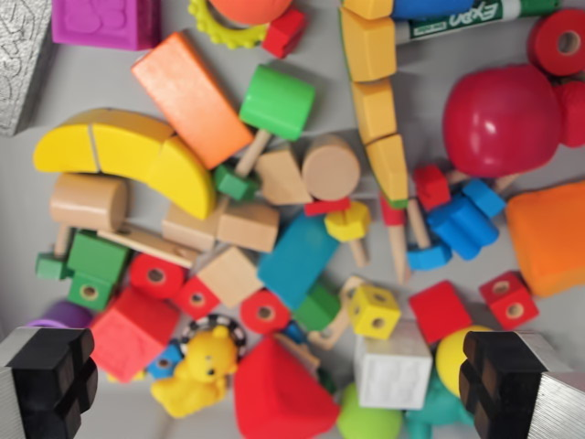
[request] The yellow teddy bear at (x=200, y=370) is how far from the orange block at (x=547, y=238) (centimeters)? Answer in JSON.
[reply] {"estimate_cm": 31.0}
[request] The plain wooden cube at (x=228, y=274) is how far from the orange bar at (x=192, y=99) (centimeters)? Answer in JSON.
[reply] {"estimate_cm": 14.8}
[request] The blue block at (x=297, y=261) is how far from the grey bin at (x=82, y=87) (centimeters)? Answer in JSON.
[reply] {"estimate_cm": 21.3}
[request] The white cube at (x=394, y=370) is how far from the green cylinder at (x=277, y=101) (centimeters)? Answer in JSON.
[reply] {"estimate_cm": 24.1}
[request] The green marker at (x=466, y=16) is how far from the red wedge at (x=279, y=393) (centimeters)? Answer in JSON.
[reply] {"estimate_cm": 31.8}
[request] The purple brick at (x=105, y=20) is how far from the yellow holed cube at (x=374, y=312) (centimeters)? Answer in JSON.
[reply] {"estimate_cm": 29.0}
